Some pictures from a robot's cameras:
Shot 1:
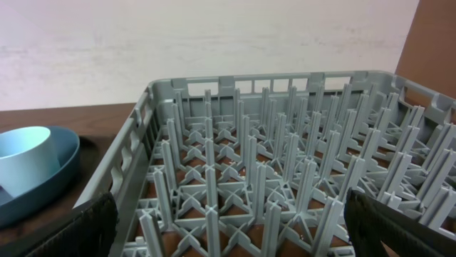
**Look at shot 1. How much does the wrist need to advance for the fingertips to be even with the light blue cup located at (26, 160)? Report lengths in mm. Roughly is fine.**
157 mm

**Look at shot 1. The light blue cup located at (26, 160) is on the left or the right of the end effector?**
left

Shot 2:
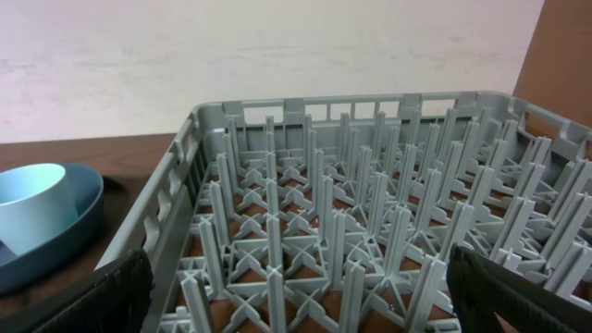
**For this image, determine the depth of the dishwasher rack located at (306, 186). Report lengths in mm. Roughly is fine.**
399 mm

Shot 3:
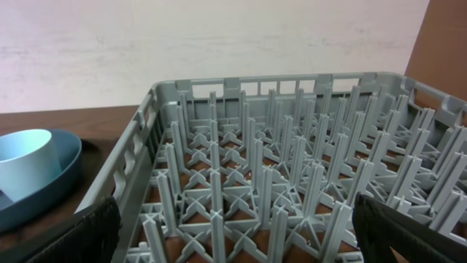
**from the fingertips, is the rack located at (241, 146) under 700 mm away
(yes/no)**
yes

